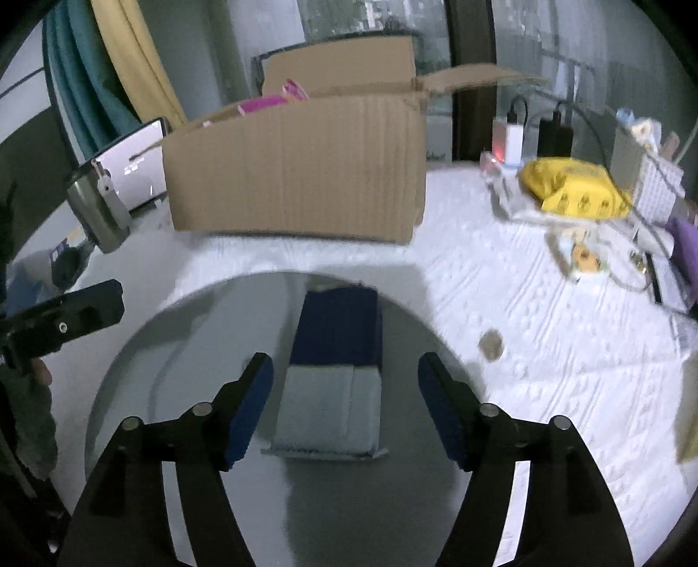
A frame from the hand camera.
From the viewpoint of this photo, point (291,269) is 231mm away.
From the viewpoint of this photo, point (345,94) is 344mm away.
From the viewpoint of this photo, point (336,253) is 237mm away.
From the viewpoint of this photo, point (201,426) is 65mm away.
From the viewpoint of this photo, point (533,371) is 132mm away.
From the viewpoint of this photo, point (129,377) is 166mm away.
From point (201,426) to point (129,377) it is 179mm.
